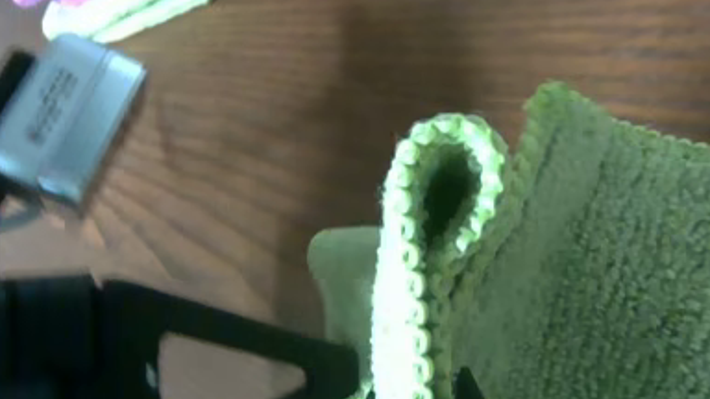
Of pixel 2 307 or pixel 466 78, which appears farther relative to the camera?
pixel 466 78

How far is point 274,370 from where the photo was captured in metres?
0.238

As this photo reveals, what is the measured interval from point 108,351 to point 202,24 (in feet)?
0.750

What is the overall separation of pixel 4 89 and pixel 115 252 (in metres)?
0.209

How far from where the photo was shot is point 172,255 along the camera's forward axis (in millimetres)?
306

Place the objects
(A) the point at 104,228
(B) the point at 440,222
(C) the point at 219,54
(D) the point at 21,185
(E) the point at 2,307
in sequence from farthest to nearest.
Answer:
(A) the point at 104,228, (C) the point at 219,54, (D) the point at 21,185, (E) the point at 2,307, (B) the point at 440,222

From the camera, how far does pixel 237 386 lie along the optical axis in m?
0.252

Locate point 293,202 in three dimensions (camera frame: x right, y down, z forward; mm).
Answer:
(-24, 1, 249)

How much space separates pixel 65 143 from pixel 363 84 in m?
0.112

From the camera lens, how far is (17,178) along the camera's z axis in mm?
150

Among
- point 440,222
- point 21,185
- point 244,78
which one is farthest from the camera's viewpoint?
point 244,78

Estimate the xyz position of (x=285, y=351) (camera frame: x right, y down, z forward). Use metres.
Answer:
(-0.019, 0.044, 0.175)

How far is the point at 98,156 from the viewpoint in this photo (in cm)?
15.7

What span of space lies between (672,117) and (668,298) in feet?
0.159

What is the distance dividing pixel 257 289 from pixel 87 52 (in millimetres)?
123

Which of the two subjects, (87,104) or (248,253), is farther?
(248,253)

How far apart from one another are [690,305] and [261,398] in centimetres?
16.8

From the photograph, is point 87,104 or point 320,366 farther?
point 320,366

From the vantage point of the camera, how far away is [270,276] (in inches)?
9.82

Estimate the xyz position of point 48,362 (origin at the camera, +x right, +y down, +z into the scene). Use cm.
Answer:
(-6.1, 3.3, 12.7)

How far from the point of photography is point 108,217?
1.197 feet

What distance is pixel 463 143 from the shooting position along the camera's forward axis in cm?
9.0

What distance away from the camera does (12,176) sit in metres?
0.150
